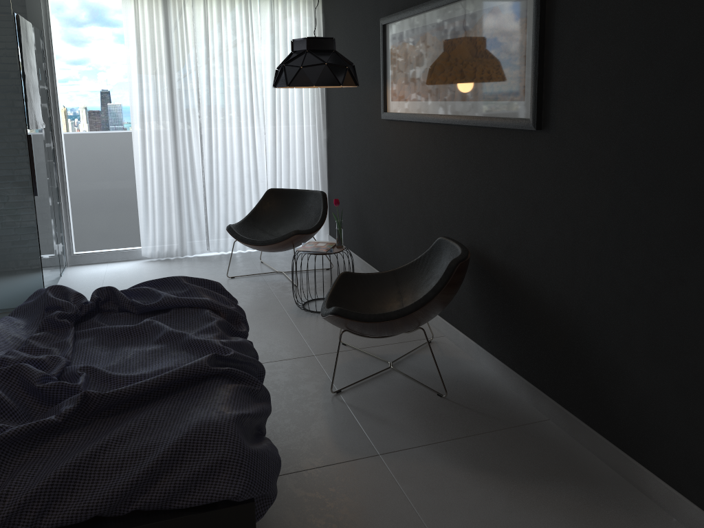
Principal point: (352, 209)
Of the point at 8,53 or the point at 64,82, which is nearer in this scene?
the point at 8,53

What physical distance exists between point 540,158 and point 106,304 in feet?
6.89

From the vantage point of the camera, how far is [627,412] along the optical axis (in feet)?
7.75

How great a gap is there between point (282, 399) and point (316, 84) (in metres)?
1.93

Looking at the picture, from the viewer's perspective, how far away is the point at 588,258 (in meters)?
2.51

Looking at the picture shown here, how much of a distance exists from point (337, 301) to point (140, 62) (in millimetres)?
3233

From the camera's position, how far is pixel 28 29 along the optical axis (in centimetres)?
456

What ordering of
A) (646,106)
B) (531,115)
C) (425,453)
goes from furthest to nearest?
(531,115), (425,453), (646,106)

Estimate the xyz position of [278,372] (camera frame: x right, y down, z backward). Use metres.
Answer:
(-0.41, 0.90, -3.37)

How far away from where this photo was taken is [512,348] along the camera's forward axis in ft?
10.2

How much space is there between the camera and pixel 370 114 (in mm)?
4879

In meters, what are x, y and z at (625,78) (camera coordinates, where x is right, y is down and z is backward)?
(1.01, -0.48, -2.25)

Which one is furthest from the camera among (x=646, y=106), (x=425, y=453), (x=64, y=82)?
(x=64, y=82)

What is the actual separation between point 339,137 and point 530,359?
325 centimetres

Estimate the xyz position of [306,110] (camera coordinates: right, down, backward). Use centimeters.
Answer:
(-45, -99, -603)

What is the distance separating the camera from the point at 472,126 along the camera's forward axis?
3.34 meters

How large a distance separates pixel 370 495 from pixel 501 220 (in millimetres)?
1491

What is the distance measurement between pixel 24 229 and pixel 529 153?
11.7ft

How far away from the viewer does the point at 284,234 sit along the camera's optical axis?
536cm

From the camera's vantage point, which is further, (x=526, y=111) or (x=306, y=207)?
(x=306, y=207)

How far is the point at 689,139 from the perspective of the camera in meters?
2.00

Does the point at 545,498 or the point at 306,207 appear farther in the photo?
the point at 306,207

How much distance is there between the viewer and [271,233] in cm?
537
